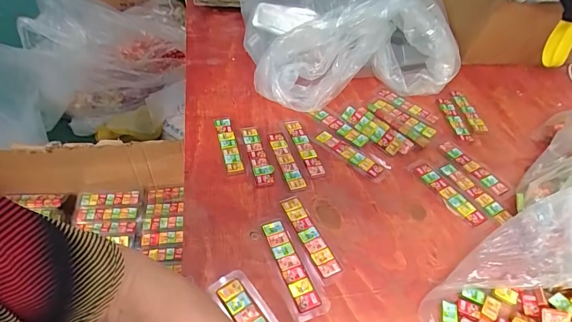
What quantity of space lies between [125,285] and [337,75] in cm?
46.9

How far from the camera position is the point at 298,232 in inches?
18.47

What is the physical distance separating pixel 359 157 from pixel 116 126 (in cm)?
117.3

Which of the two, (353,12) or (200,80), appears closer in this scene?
(353,12)

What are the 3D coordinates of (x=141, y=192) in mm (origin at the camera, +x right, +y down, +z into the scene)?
(-331, 71, 825)

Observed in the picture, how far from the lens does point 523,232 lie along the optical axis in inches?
16.83

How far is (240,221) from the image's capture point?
0.477 metres

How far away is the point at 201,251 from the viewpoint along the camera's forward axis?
0.448m

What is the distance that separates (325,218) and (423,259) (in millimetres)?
135

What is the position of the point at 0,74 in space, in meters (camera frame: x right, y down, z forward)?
(-0.978, -0.295, 1.234)

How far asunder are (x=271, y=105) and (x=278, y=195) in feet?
0.676

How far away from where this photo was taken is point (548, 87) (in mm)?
782

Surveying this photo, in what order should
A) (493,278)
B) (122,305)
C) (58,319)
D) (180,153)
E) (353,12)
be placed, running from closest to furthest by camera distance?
(58,319), (122,305), (493,278), (353,12), (180,153)

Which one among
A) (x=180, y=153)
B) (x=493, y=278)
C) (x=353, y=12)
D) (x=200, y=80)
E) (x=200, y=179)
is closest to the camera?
(x=493, y=278)

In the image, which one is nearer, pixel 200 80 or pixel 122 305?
pixel 122 305

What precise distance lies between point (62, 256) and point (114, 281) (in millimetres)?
51

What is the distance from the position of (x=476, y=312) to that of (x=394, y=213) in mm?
155

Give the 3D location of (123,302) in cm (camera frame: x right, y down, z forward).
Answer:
(-13.8, 12.0, 30.6)

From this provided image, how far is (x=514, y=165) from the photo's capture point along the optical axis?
0.609m

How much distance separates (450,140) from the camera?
0.624 m

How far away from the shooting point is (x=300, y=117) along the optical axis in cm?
61.7

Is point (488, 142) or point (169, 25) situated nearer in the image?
point (488, 142)

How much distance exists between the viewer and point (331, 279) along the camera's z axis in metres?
0.426
